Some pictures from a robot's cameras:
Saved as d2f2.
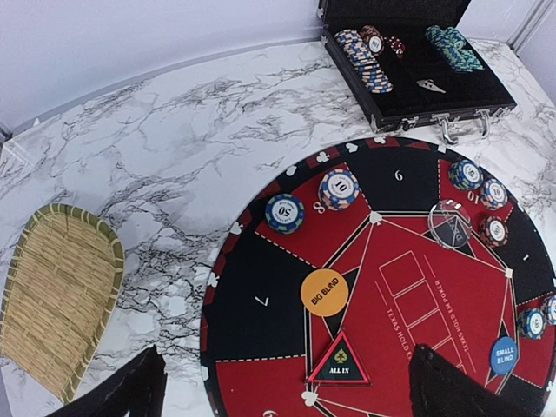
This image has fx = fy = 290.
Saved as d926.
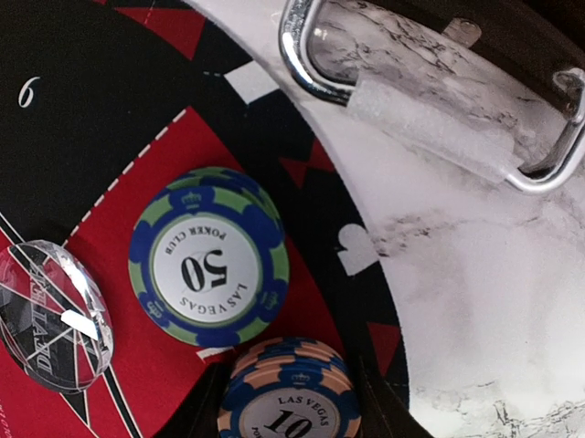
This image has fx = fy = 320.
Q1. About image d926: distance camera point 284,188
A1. 9.0 cm

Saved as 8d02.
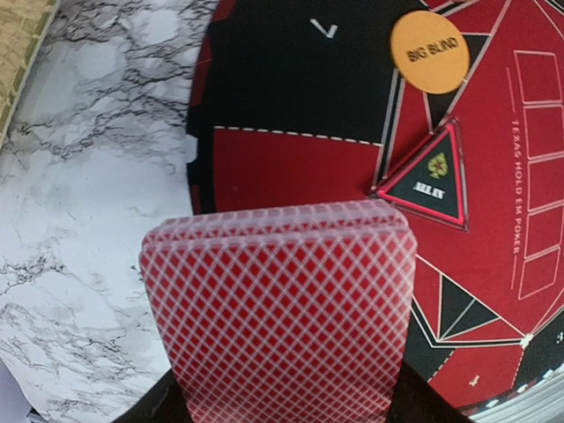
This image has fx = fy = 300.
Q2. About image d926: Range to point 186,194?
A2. 7.0 cm

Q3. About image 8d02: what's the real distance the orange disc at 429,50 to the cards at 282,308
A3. 15.2 cm

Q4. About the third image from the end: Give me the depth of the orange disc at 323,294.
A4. 28.5 cm

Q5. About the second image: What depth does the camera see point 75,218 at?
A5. 9.1 cm

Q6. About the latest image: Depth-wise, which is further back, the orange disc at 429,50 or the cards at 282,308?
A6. The orange disc

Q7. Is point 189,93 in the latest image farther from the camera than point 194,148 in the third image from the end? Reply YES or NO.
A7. NO

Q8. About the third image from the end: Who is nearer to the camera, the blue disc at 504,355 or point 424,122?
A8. The blue disc at 504,355

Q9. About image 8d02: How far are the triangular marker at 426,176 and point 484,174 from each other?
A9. 4.5 cm

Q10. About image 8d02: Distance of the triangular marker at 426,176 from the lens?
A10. 15.1 cm

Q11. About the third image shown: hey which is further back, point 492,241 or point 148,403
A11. Point 492,241

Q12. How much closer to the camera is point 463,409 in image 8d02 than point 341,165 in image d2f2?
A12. 12.1 cm

